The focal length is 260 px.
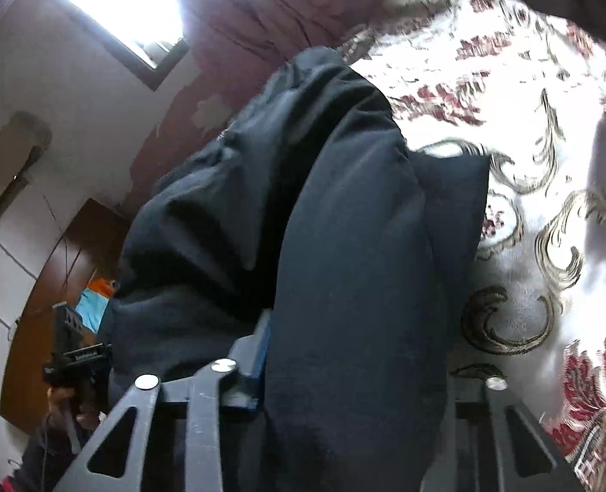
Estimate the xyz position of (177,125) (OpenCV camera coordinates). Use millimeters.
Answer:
(-650, -615, 1145)

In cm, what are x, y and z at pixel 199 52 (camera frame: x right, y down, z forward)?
(-47.6, -85.7, 87.5)

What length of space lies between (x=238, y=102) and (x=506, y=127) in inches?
45.36

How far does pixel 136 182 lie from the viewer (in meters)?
1.35

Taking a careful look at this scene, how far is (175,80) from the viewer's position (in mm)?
977

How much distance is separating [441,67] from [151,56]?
1.31 metres

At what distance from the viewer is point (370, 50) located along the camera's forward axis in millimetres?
606

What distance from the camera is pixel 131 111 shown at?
1050 mm

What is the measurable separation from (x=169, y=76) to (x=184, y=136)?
0.34m

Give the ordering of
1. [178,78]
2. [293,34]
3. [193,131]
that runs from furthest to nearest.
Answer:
[193,131], [178,78], [293,34]

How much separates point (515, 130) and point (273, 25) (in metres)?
1.06

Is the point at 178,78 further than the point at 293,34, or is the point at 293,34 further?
the point at 178,78

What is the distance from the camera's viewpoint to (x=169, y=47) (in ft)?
2.89

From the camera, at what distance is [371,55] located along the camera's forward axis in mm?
574

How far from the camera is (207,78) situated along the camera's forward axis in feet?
3.20

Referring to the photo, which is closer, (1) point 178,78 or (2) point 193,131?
(1) point 178,78

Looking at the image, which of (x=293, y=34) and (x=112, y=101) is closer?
(x=293, y=34)

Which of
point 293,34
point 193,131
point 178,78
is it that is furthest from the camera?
point 193,131

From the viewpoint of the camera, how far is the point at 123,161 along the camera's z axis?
1.24 meters

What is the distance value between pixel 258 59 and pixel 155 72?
20.98 inches

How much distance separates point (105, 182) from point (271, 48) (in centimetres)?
128.7

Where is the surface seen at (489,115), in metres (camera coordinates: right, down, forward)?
(0.180, -0.129, 0.186)
